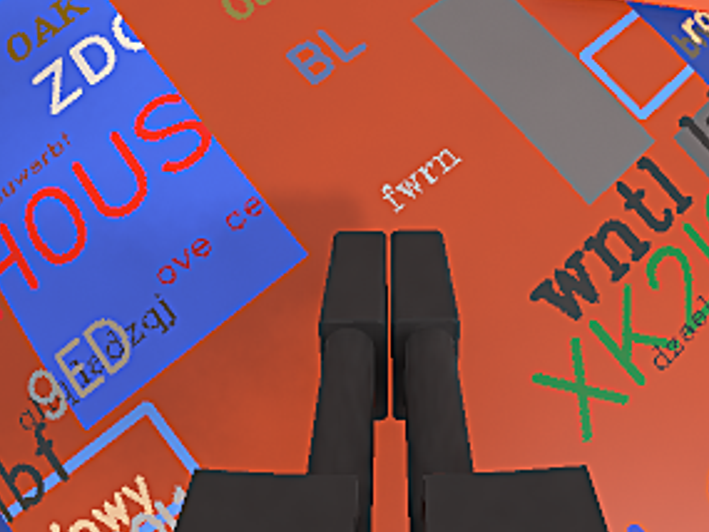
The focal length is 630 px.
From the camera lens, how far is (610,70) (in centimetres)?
17.0

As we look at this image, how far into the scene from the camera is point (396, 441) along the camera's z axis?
151mm

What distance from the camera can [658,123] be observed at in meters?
0.167

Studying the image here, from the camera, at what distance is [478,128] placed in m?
0.167

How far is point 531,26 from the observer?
17.3 cm

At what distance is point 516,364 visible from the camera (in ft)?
0.506

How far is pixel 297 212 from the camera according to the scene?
0.534ft

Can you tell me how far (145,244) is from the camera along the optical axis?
0.162 metres
